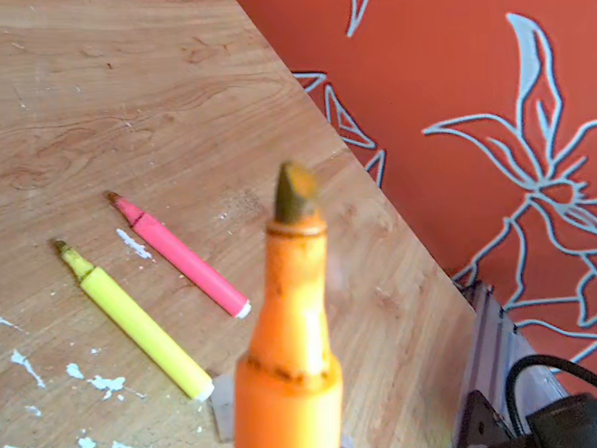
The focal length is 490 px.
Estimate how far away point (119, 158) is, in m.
0.366
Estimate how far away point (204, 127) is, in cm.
45.7
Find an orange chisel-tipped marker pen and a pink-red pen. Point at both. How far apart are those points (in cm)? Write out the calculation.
Orange chisel-tipped marker pen: pixel (290, 372), depth ≈ 6.3 cm
Pink-red pen: pixel (149, 228), depth ≈ 33.4 cm
Gap across the image ≈ 8.5 cm
Depth gap = 33.4 - 6.3 = 27.1 cm
Straight-line distance = sqrt(gap across the image^2 + depth gap^2) = sqrt(8.5^2 + 27.1^2) = 28.4 cm
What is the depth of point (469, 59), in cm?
62.3
